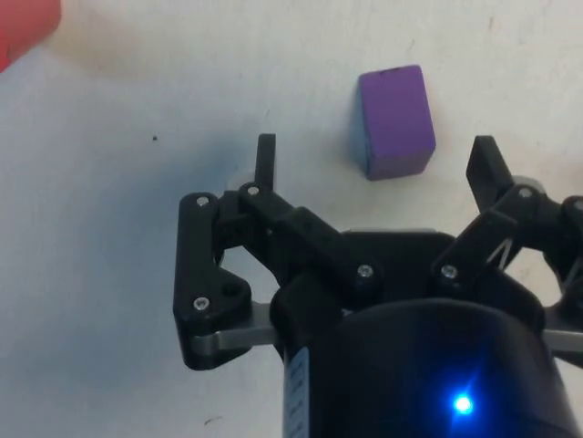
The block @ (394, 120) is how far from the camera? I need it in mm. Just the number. 252
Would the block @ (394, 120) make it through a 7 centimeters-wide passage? yes
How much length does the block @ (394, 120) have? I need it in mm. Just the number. 55
